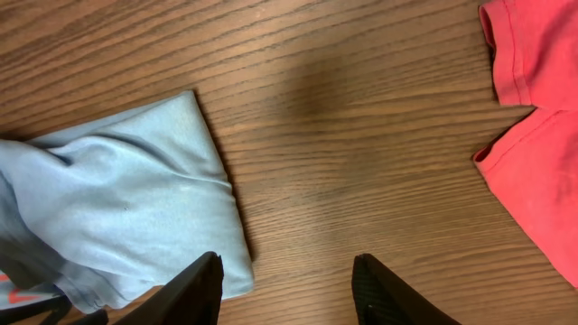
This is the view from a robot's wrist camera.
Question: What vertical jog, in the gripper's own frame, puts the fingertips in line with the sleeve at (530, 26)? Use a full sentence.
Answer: In the gripper's own frame, the sleeve at (530, 26)'s up/down displacement from the approach line is 0.073m up.

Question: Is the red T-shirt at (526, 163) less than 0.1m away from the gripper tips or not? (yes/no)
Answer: No

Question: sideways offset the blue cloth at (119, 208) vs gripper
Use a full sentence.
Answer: Taken left-right from the claw, the blue cloth at (119, 208) is located 0.143m to the left.

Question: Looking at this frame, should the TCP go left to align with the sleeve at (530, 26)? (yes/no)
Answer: No

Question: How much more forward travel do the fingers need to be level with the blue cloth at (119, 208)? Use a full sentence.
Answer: The along-axis distance from the fingertips to the blue cloth at (119, 208) works out to 0.136m.

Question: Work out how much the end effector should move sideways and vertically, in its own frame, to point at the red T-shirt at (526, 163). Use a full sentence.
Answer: The alignment correction needed for the red T-shirt at (526, 163) in the gripper's own frame is 0.200m to the right and 0.031m down.

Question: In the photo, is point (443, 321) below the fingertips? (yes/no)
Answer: Yes.

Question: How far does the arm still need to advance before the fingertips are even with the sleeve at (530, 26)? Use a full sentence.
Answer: The axial distance from the jaws to the sleeve at (530, 26) is 0.151m.

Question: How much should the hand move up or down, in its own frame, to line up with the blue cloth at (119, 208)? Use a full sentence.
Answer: For the arm to point straight at the blue cloth at (119, 208), its up/down shift in the gripper's own frame is 0.068m down.

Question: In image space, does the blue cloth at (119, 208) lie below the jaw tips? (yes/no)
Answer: No.

